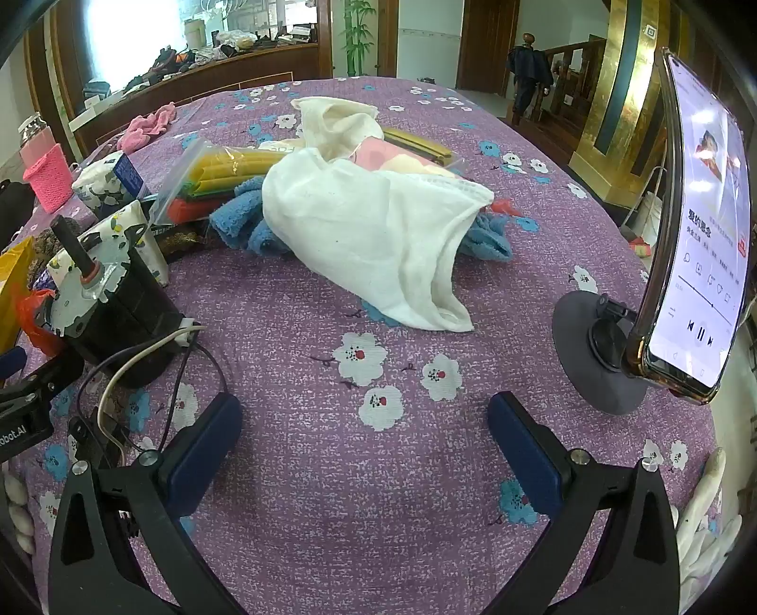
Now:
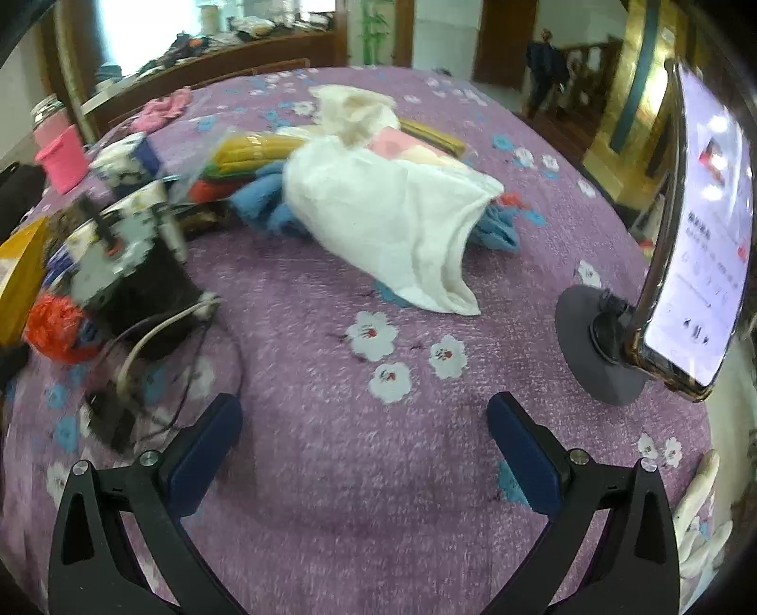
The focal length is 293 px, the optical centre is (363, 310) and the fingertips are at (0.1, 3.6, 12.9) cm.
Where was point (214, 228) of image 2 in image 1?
[194, 249]
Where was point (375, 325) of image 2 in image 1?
[363, 346]
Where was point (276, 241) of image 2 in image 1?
[257, 261]
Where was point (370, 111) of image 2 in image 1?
[352, 121]
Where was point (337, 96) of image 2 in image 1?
[318, 107]
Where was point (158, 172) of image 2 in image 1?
[140, 192]
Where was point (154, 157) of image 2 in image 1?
[137, 175]
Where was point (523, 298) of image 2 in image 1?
[518, 310]
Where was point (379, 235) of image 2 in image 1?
[364, 250]
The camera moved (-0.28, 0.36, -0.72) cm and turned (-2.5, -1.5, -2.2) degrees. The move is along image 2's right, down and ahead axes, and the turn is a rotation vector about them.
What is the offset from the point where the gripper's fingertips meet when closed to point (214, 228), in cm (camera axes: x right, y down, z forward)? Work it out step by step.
In image 1: (194, 249)
Lens distortion: too large to triangulate
Estimated depth ≈ 17.0 cm
Right of the camera ≈ -9.9 cm
Down from the camera ≈ -5.4 cm
Offset = (right, down, depth) − fingertips = (-9.9, -5.4, 17.0) − (0.1, 3.6, 12.9) = (-10.0, -9.0, 4.1) cm
Would the fingertips close on that exact spot? no
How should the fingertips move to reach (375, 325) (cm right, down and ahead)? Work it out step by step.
In image 1: (363, 346)
Lens distortion: small
Corrected for the turn = (363, 346) rotated by (2.5, 1.5, 2.2) degrees = (370, 333)
Parallax in y = 333 − 325 = 8 px, too small to triangulate
Estimated depth ≈ 13.5 cm
Right of the camera = (x − centre x) × depth / focal length = (375 − 363) × 13.5 / 293 = 0.6 cm
Down from the camera = (y − centre y) × depth / focal length = (325 − 310) × 13.5 / 293 = 0.7 cm
Offset = (right, down, depth) − fingertips = (0.6, 0.7, 13.5) − (0.1, 3.6, 12.9) = (0.5, -2.9, 0.6) cm
Would the fingertips close on that exact spot? no
